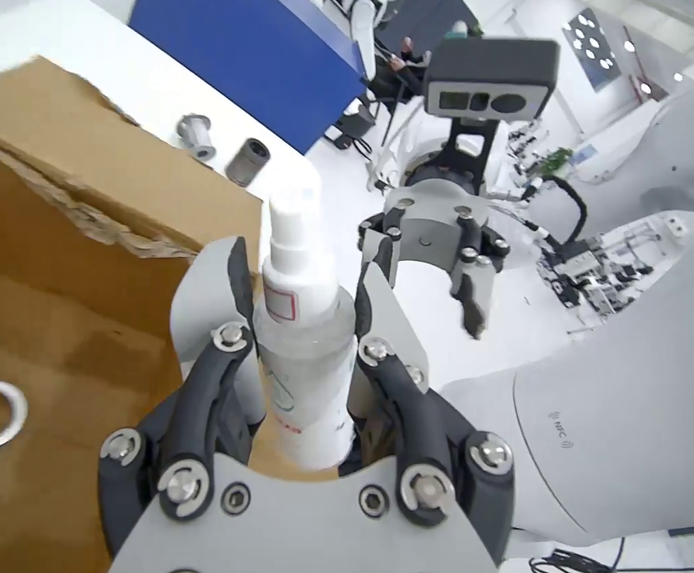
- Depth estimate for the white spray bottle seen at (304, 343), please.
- From the viewpoint of this photo, the white spray bottle seen at (304, 343) is 0.120 m away.
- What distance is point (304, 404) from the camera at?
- The camera sees point (304, 404) at a depth of 0.134 m.
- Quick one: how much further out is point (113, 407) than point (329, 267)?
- From the camera, point (113, 407) is more distant than point (329, 267) by 0.150 m.
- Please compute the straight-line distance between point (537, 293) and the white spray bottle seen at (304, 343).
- The white spray bottle seen at (304, 343) lies at a distance from point (537, 293) of about 5.528 m.
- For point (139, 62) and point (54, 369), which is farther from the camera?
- Between point (139, 62) and point (54, 369), the more distant from the lens is point (139, 62).
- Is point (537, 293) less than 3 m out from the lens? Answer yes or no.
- No.
